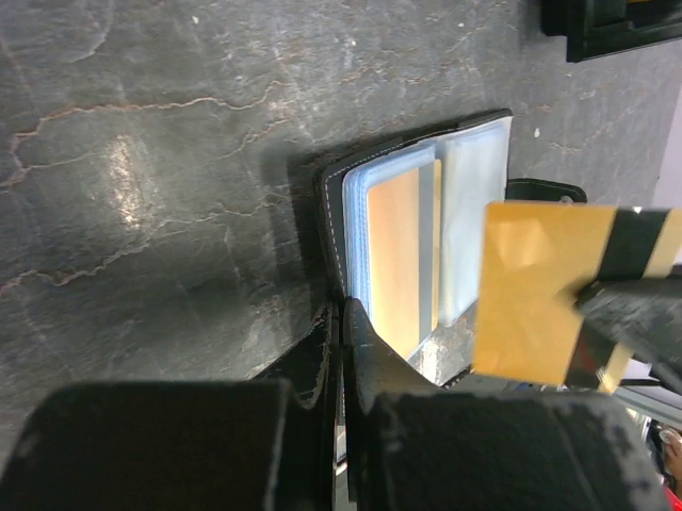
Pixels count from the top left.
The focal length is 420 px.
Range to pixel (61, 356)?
0.104 m

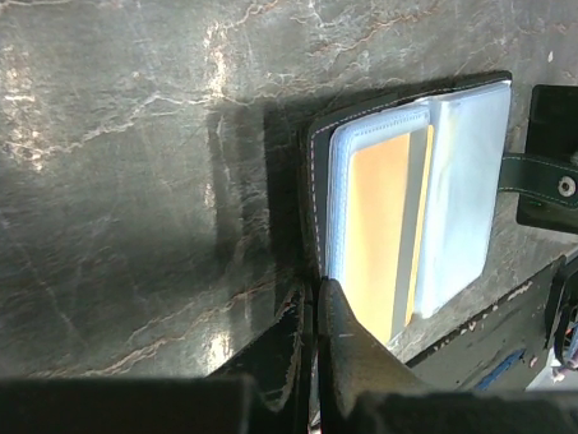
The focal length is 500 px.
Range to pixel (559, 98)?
0.258 m

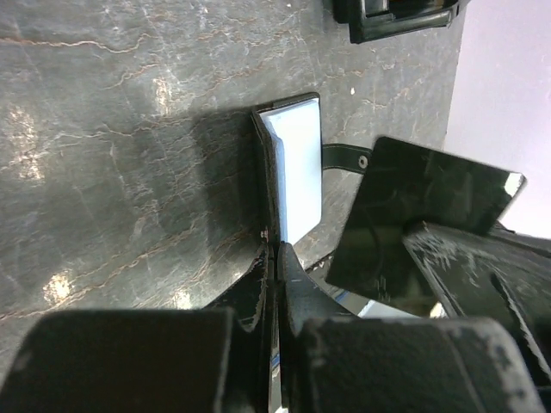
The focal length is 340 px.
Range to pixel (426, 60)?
0.472 m

